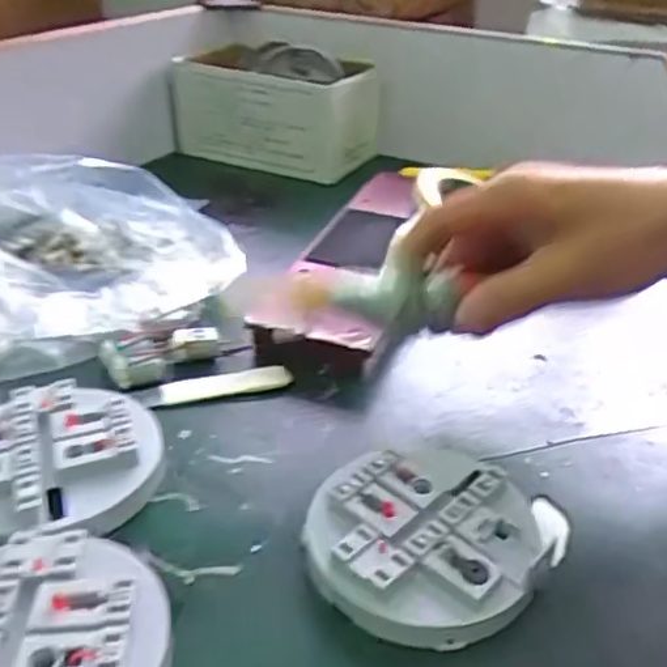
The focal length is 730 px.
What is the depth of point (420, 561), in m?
0.32
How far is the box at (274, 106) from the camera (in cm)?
76.8
